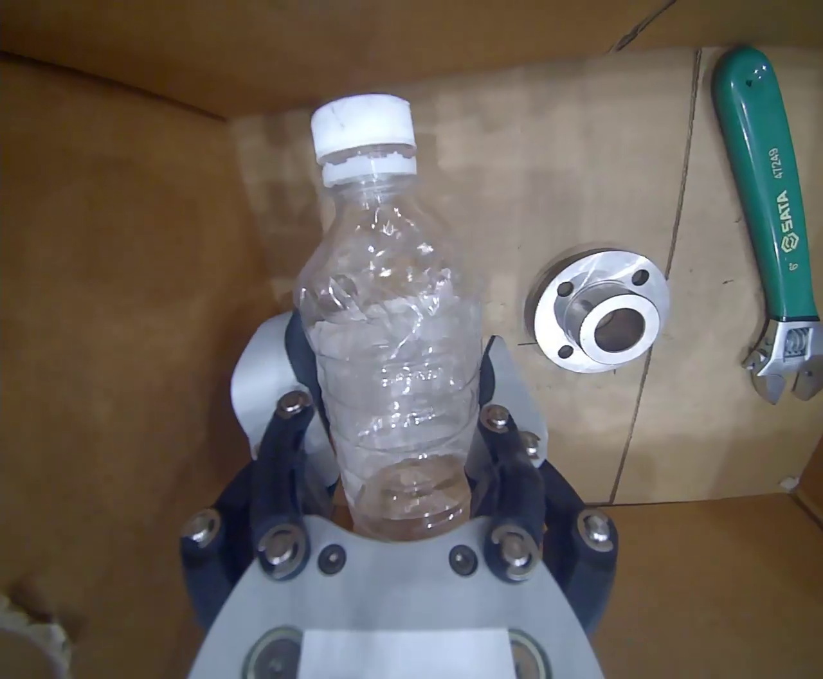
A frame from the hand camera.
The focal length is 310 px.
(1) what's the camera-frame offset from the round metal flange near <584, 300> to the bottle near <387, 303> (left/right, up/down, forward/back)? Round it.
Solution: Left by 0.08 m, then down by 0.01 m, then back by 0.04 m
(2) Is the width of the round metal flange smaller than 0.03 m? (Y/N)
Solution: N
